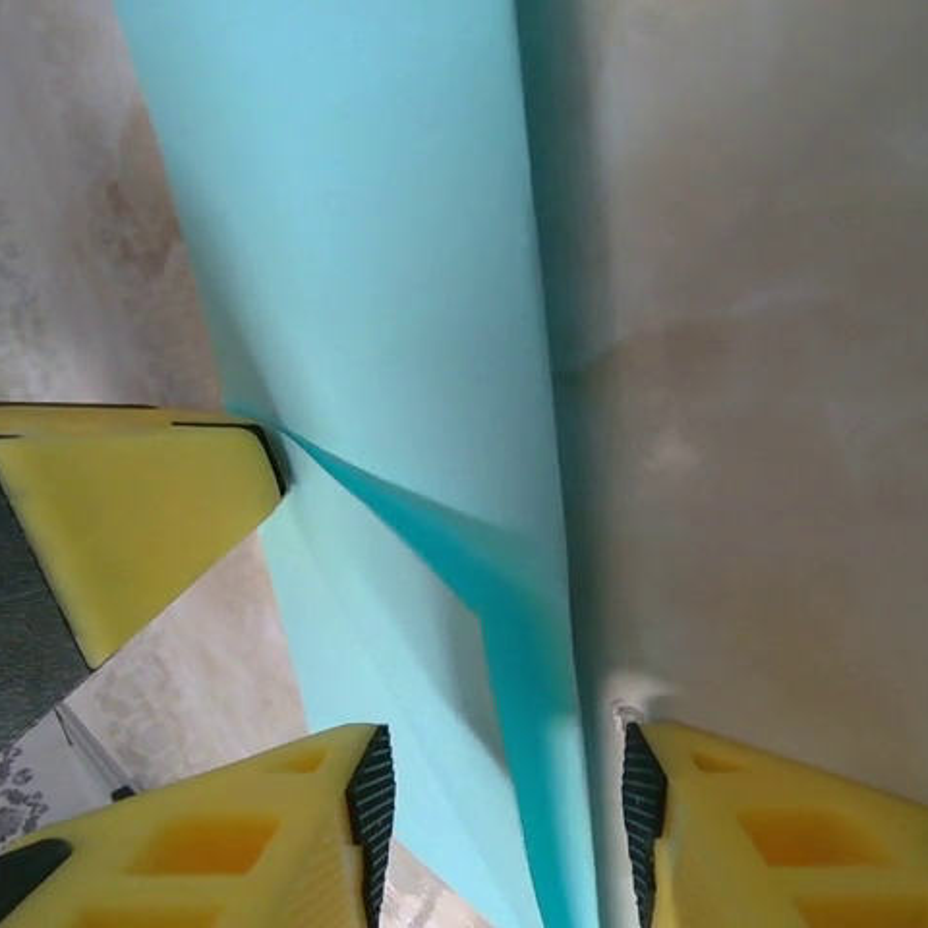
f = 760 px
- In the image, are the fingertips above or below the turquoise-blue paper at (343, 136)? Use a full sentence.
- The fingertips appear below the turquoise-blue paper at (343, 136) in the image.
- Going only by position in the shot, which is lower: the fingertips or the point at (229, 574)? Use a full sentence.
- The fingertips are lower in the shot.
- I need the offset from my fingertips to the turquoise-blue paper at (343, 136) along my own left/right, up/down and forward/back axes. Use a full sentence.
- My fingers reach the turquoise-blue paper at (343, 136) once I move 20mm left, 69mm up and 33mm forward.
